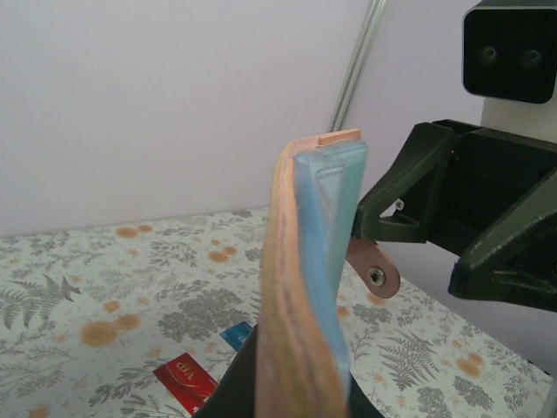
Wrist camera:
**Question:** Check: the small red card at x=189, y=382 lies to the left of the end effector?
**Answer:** Yep.

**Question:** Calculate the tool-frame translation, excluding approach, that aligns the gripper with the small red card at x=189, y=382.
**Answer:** Left by 11.9 cm, down by 31.7 cm.

